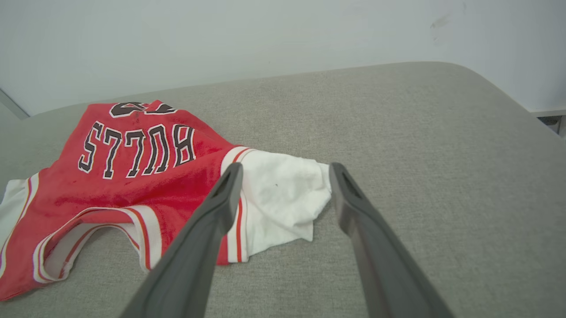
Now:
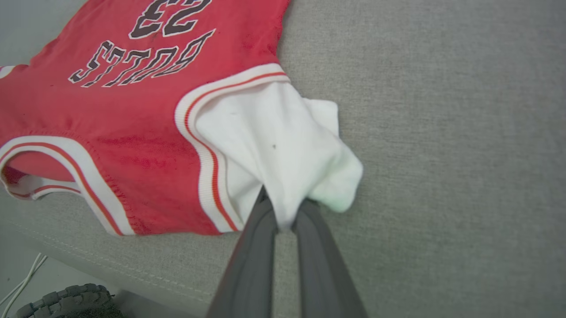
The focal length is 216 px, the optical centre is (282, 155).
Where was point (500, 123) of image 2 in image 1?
[413, 247]
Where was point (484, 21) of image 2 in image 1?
[390, 161]
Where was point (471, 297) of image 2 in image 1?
out of view
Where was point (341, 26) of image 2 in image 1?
hidden
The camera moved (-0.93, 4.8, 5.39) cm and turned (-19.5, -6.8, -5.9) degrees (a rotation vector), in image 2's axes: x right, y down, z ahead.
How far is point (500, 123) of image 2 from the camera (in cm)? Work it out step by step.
Match in image 1: (413, 247)
Lens distortion: too large to triangulate
Depth by eye ≈ 12.9 cm
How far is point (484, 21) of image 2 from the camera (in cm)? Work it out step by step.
Match in image 1: (390, 161)
Lens distortion: too large to triangulate
Depth by eye ≈ 16.1 cm
